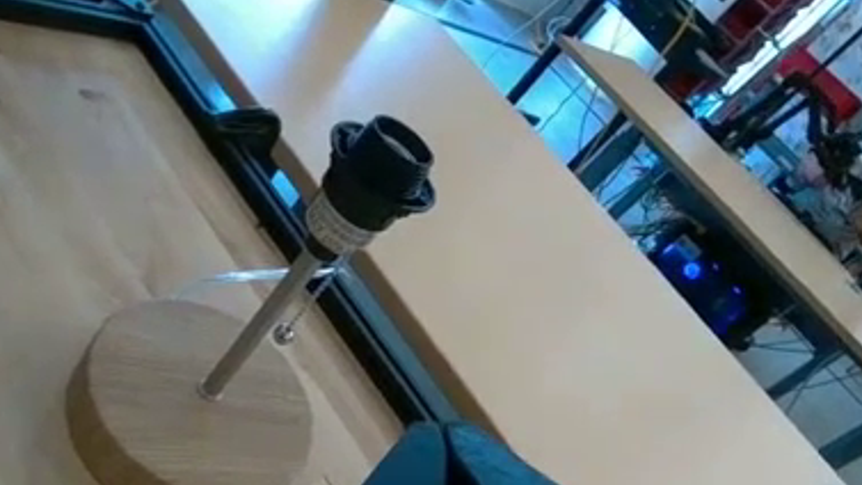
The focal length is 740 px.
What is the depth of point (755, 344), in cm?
324.1
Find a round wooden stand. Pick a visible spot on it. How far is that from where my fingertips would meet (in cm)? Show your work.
Where the fingertips would meet: at (447, 453), depth ≈ 10.9 cm
Round wooden stand: at (186, 454), depth ≈ 38.9 cm
Forward = object depth − fingertip depth = 38.9 − 10.9 = 28.0 cm
Right of the fingertips ≈ -11.0 cm
Down from the fingertips ≈ 4.8 cm
Straight-line distance = √(forward² + right² + down²) = √(28.0² + (-11.0)² + 4.8²) = 30.5 cm
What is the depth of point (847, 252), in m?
2.809
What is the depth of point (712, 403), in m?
1.031
